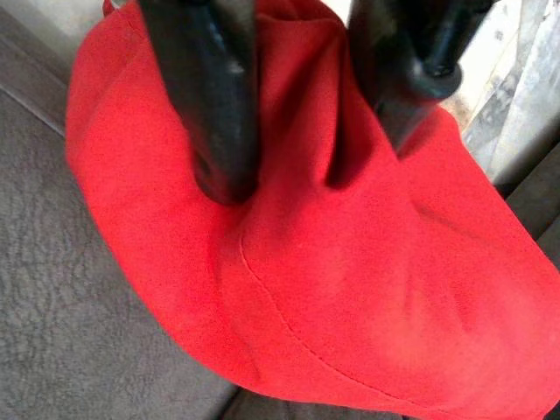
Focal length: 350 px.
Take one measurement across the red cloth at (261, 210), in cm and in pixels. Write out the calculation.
Physical span ≈ 14.4 cm
Opposite edges: (91, 210), (509, 210)
Span in the image = 509 - 91 = 418 px
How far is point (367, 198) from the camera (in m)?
0.065
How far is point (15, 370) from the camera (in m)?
0.122
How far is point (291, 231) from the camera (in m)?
0.065
